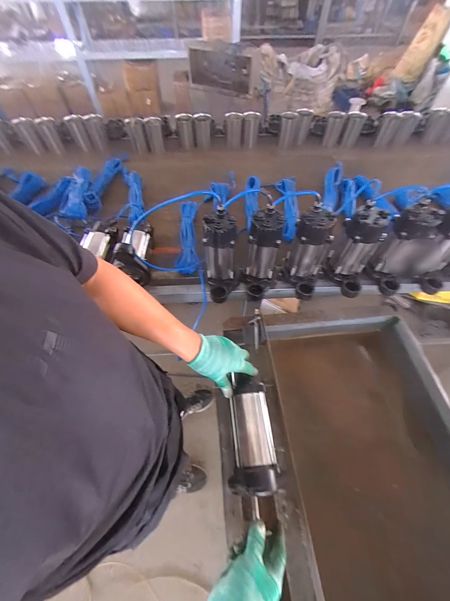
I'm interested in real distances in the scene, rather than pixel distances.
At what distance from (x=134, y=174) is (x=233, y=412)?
1037 mm

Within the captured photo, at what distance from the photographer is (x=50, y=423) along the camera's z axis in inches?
8.24

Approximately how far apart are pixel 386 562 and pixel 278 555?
0.369m

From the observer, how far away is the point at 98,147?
3.980ft

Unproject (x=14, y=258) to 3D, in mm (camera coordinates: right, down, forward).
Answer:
(-201, -40, 226)

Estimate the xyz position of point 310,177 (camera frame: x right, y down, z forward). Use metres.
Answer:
(0.480, -0.684, 1.320)

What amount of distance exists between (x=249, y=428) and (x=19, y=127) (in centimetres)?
162.8

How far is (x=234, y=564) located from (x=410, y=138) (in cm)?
185.8

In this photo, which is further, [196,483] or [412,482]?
[196,483]

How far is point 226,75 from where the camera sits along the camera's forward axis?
1862 millimetres

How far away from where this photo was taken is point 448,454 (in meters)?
0.642

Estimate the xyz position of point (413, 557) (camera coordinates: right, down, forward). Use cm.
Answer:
(43.2, 59.0, 54.2)

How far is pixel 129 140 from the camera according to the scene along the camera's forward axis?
1.176 m

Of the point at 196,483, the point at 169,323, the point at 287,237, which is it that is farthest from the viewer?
the point at 196,483

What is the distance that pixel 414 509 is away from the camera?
1.977ft

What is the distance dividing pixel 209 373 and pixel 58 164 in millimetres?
1379

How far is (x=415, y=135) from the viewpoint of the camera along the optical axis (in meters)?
1.285

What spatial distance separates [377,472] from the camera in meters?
0.675

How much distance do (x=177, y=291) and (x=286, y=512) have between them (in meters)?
0.615

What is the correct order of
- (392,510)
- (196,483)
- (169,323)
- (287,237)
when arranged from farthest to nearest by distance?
(196,483)
(287,237)
(392,510)
(169,323)

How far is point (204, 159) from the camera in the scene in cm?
114.3

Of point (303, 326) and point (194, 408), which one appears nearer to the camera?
point (303, 326)

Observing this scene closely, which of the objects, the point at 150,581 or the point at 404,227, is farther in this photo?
the point at 150,581
